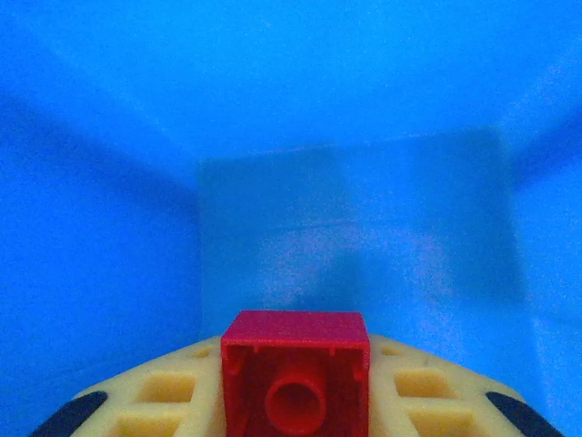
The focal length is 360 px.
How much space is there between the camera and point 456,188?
137 millimetres

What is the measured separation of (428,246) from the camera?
5.34 inches

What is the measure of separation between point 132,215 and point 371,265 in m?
0.087

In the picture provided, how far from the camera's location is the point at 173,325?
0.125 meters

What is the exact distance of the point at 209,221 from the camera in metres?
0.150

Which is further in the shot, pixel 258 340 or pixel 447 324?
pixel 447 324

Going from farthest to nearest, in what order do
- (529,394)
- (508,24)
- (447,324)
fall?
(447,324), (508,24), (529,394)

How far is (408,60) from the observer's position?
10.0 cm

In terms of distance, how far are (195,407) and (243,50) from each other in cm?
8.3

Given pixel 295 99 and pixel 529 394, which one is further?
pixel 295 99

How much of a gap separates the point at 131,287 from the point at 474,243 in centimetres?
12.0

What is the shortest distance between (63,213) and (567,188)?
5.49 inches

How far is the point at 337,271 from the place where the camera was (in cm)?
13.9

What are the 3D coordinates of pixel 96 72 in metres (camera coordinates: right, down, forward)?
(-0.051, -0.038, 0.092)

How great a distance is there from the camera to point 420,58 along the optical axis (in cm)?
9.9

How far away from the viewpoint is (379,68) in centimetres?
10.3

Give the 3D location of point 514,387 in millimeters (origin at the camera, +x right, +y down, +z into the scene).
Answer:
(40, 30, 63)
